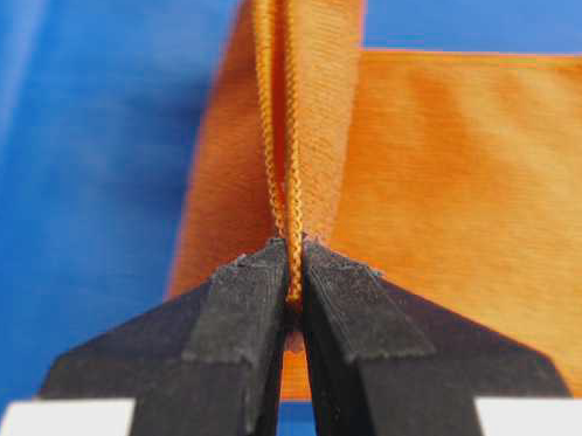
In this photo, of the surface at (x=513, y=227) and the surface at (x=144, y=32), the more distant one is the surface at (x=144, y=32).
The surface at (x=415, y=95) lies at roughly 11.7 in from the camera.
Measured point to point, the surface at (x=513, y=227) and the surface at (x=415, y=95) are 2.6 in apart.
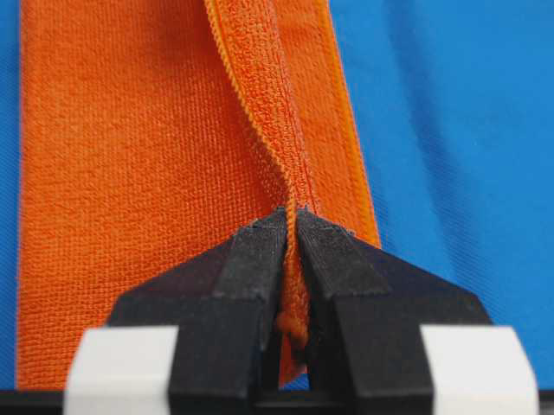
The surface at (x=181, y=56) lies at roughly 8.1 in from the camera.
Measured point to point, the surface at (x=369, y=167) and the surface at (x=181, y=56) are 3.3 in apart.
